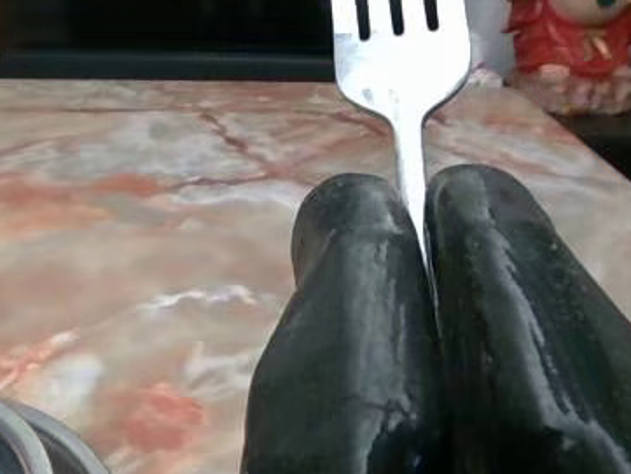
(1) I'd like to know the distance between the silver fork at pixel [402, 70] and the surface at [338, 170].
[A] 2259 millimetres
[B] 469 millimetres
[C] 1030 millimetres
[D] 214 millimetres
Solution: B
(2) the depth at the surface at [408, 9]?
[A] 79 millimetres
[B] 126 millimetres
Solution: B
(3) how far away is the silver fork at pixel [402, 70] from the camera in this shot
[A] 119 millimetres
[B] 55 millimetres
Solution: A
